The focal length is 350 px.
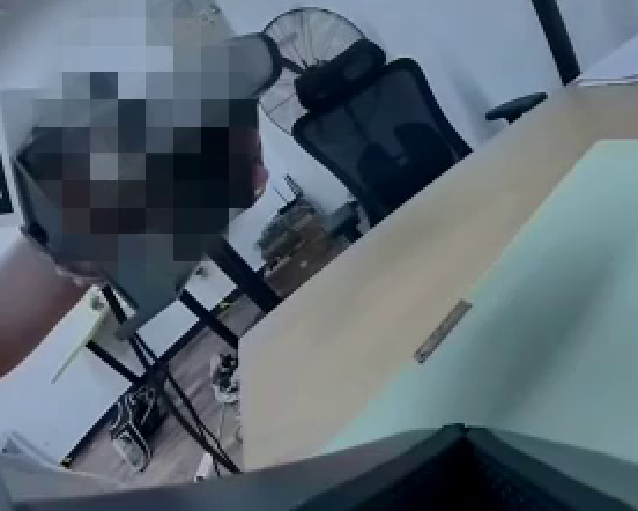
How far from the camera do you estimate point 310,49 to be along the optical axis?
5.846ft

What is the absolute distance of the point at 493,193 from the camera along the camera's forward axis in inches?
13.48

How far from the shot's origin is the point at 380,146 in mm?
1164

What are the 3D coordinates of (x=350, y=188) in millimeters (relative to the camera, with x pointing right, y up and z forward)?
(96, 221, 1171)

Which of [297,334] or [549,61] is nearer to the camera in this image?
[297,334]

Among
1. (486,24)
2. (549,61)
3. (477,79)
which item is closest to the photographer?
(549,61)

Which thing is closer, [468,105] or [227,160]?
[227,160]

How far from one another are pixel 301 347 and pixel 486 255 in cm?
20.5

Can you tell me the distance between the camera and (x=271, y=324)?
1.506ft

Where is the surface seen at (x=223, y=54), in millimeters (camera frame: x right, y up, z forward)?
(-47, 86, 151)

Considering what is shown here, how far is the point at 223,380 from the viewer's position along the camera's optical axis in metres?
2.09

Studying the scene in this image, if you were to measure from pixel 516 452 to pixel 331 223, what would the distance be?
0.76 m

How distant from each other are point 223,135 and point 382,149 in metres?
1.05

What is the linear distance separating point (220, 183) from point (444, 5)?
126.3cm

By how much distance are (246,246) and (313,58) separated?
60.41 inches

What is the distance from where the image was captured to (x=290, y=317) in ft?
1.44

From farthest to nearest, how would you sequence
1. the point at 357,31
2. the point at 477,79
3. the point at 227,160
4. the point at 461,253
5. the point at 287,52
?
the point at 287,52, the point at 357,31, the point at 477,79, the point at 461,253, the point at 227,160

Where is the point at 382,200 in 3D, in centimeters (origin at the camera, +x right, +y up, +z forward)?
(20.3, 18.5, 115.7)

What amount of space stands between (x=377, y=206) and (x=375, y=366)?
0.94 m

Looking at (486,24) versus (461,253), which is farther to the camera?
(486,24)

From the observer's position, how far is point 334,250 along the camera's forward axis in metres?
2.71

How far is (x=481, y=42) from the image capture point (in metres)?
1.00

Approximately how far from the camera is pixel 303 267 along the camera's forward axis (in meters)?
2.73
